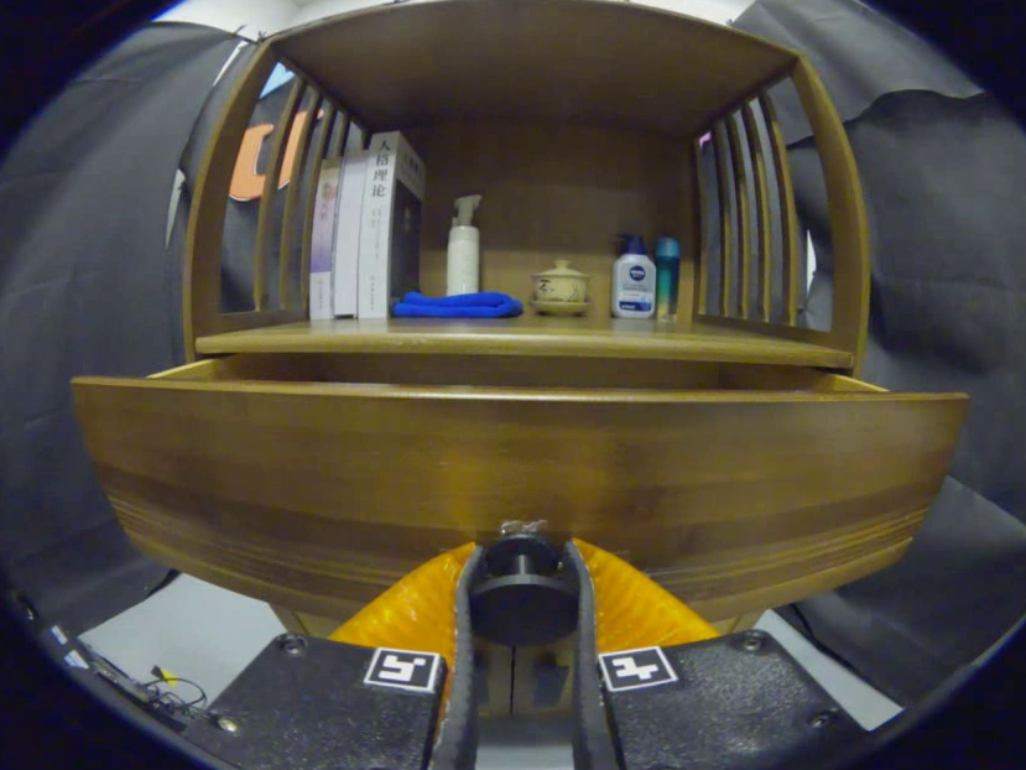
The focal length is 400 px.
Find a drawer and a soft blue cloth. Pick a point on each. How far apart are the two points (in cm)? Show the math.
Drawer: pixel (301, 471), depth ≈ 13.5 cm
Soft blue cloth: pixel (477, 303), depth ≈ 43.7 cm
Difference across the image ≈ 15.0 cm
Depth difference = 43.7 − 13.5 = 30.2 cm
Total distance = √(difference across the image² + depth difference²) = √(15.0² + 30.2²) = 33.7 cm
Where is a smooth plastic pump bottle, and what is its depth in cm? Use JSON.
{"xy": [631, 269], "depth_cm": 51.7}
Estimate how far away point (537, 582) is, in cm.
9.8
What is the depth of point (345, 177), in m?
0.371
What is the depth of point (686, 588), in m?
0.151
